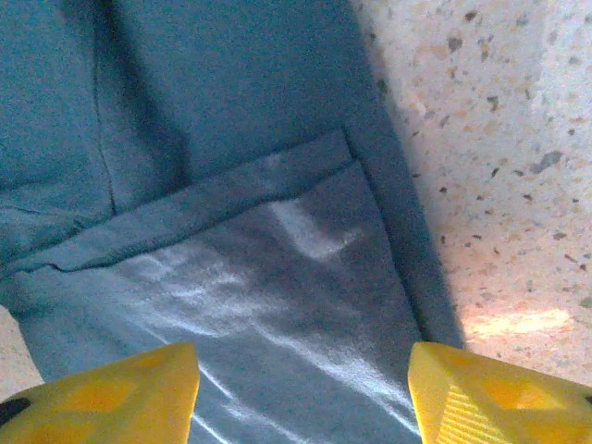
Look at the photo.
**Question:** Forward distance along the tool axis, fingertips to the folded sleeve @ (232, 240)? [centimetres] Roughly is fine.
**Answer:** 4 centimetres

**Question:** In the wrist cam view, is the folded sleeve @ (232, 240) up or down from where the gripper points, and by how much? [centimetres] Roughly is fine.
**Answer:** 1 centimetre up

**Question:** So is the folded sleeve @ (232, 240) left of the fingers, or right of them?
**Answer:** left

